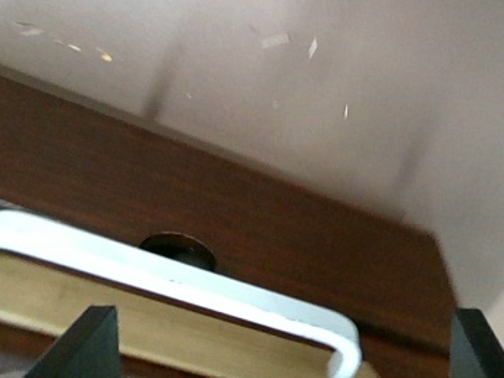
the white bar handle distance (gripper tips) (cm):
10
